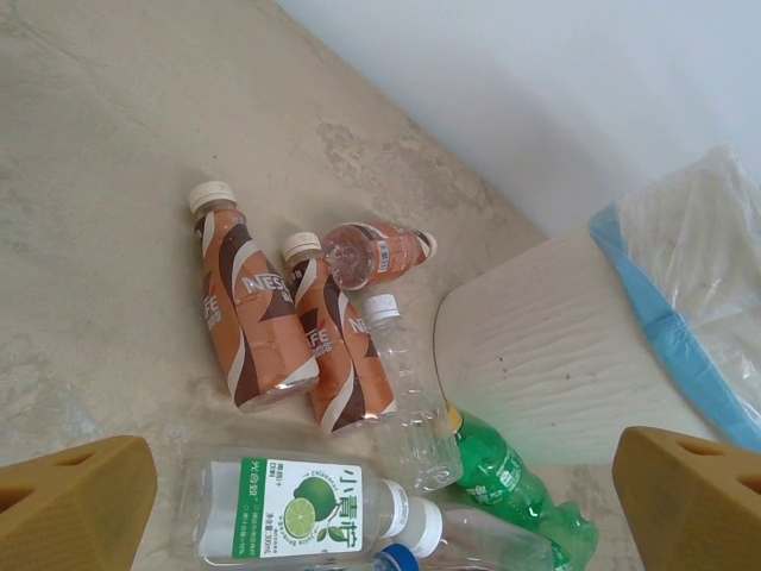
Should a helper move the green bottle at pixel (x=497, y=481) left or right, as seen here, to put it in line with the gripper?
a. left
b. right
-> a
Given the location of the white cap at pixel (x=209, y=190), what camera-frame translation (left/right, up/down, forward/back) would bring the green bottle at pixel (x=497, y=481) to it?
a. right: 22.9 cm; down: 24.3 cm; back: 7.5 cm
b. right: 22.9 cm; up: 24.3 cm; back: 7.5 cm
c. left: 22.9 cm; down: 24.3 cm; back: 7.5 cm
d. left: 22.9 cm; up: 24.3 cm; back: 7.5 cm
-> d
